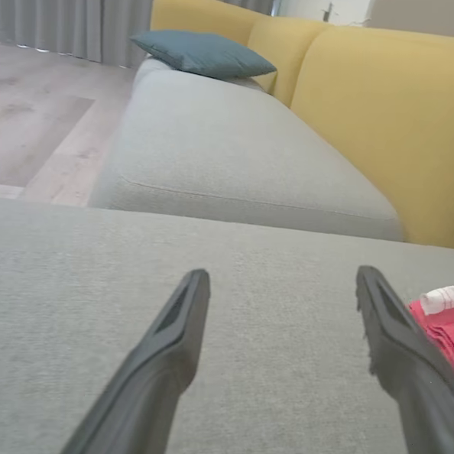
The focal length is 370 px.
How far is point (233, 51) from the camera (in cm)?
161.0
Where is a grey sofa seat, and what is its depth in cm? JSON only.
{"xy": [217, 157], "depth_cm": 64.8}
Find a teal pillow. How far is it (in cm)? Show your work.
Pixel: (210, 56)
Edges: (131, 39), (275, 68)
Size in the image = √((275 - 131)² + (68 - 39)²) = 147 px
Real size ≈ 64.3 cm
Distance from the camera = focal length × real size / size in the image = 370 × 64.3 / 147 = 161.8 cm
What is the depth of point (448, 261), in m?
0.484
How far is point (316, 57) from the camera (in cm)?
137.1
